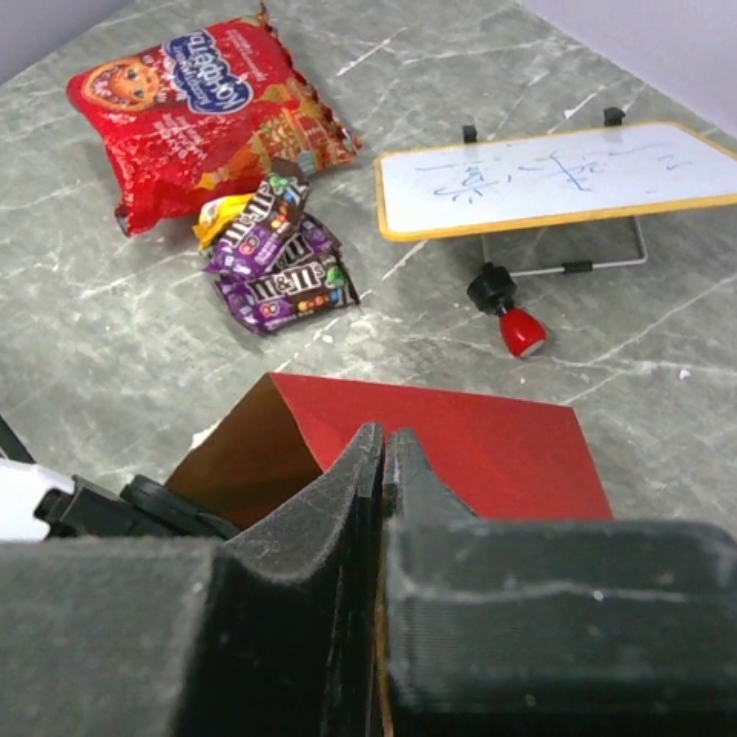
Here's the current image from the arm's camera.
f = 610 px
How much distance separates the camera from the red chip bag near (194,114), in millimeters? 564 mm
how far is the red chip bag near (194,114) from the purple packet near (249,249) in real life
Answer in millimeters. 149 mm
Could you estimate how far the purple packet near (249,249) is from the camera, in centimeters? 53.4 cm
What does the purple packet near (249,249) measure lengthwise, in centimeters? 10.8 cm
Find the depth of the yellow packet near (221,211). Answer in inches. 21.9 in
